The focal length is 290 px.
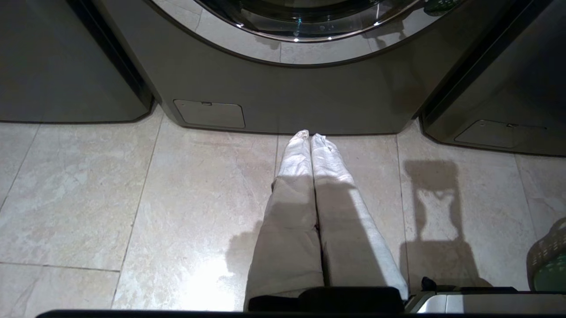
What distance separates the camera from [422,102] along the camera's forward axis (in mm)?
671

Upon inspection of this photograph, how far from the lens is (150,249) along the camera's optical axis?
70.5 cm

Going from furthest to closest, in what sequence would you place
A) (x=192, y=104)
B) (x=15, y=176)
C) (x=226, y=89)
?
(x=15, y=176), (x=192, y=104), (x=226, y=89)

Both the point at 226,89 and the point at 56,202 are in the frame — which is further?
the point at 56,202

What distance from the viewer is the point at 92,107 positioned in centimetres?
74.3

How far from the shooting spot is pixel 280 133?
802mm

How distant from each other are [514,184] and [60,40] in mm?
1100

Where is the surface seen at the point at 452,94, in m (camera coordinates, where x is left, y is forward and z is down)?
(-0.392, 0.675, -0.150)

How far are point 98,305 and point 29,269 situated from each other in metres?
0.197

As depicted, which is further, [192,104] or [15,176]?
[15,176]

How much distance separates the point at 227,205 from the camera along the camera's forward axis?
749 mm

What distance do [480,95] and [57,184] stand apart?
41.06 inches

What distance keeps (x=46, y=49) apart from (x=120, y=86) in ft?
0.506

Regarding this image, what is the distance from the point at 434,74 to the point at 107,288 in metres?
0.856

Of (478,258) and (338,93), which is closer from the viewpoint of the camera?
(338,93)

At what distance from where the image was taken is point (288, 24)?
47.0cm

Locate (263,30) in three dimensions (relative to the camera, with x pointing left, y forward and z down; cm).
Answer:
(3.2, 47.2, -20.7)

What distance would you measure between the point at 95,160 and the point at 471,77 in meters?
0.935

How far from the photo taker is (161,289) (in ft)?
2.195

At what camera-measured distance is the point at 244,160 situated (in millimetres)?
796

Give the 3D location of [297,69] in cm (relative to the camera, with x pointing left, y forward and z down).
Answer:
(-2.7, 56.3, -17.1)

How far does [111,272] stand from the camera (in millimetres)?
684

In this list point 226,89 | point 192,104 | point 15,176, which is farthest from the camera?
point 15,176
